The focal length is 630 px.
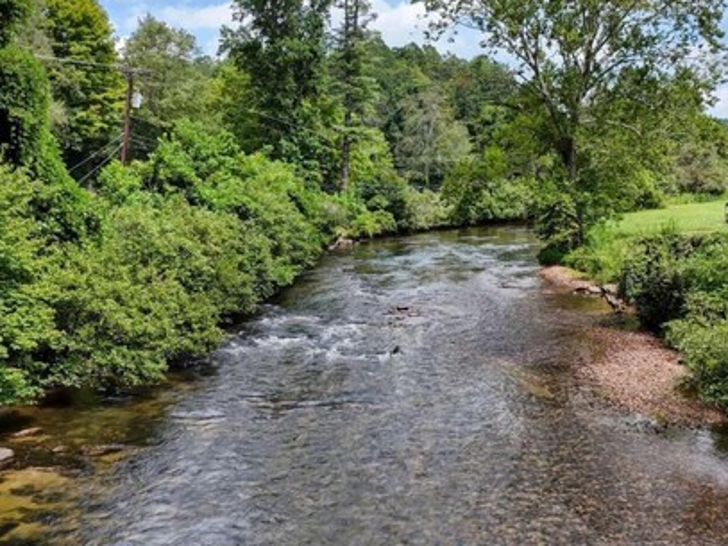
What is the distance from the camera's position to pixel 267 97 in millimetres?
39321

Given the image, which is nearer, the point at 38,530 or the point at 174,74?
the point at 38,530

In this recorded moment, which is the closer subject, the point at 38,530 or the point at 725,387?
the point at 38,530

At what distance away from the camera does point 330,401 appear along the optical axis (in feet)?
38.2

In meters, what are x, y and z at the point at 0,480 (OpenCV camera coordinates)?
(-4.76, 2.74, 8.71)

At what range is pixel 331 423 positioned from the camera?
10636 millimetres

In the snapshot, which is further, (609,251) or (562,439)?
(609,251)

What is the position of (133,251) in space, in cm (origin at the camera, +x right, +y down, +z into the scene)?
(-492, -47, 1395)

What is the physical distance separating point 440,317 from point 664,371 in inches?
261

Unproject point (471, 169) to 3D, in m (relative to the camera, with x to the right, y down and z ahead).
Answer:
(5.14, -4.93, 29.36)

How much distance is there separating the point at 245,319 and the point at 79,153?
106 feet

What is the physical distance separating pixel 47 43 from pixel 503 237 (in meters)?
27.7

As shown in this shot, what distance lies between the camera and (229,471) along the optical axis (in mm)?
8988

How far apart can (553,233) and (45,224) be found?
20.7m

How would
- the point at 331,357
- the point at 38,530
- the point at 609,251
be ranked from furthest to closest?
the point at 609,251
the point at 331,357
the point at 38,530

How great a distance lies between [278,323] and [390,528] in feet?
34.9

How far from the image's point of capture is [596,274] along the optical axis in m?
22.4

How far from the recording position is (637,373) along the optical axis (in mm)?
12598

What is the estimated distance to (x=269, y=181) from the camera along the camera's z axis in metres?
27.4

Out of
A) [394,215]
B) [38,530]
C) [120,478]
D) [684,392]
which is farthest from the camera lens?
[394,215]

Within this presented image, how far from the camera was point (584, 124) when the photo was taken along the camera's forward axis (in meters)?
26.6

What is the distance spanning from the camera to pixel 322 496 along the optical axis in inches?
323

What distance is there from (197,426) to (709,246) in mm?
13067
